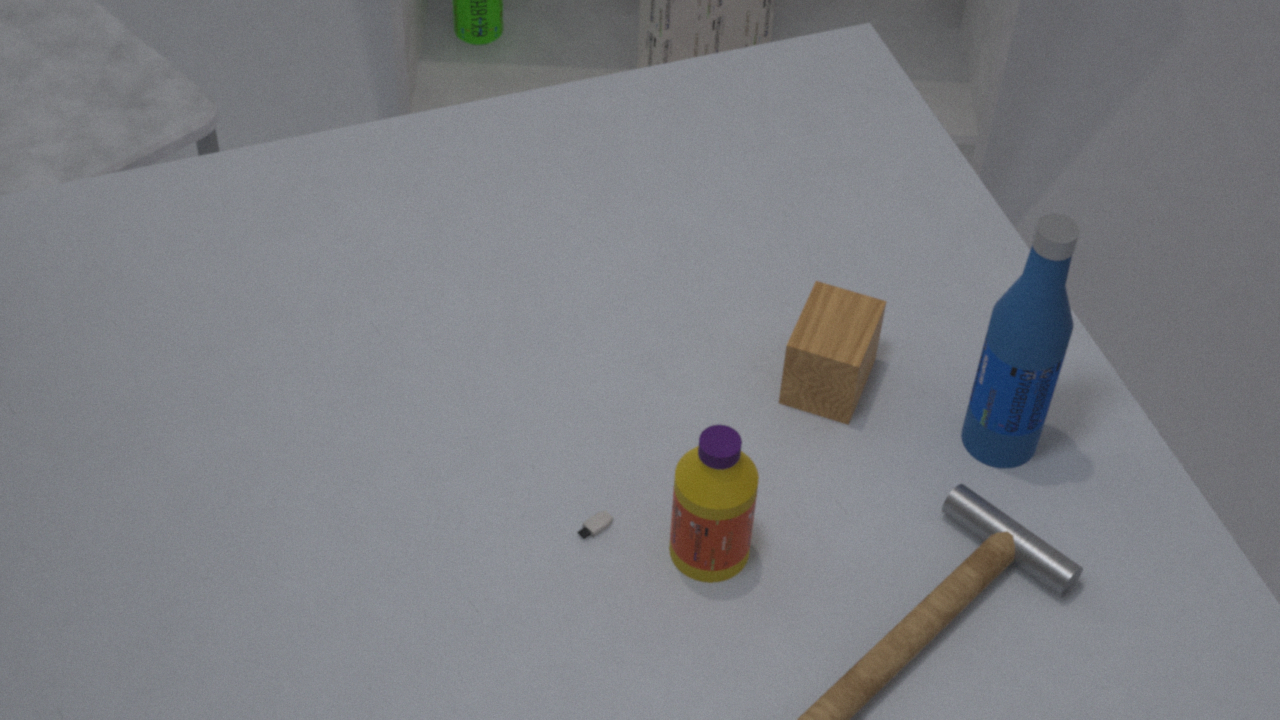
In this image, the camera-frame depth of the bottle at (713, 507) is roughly 1.27 metres.
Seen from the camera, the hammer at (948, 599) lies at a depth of 1.30 metres.
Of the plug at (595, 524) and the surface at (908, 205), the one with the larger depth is the surface at (908, 205).
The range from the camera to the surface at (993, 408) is 1.38 metres.
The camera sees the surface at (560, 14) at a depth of 2.73 metres.
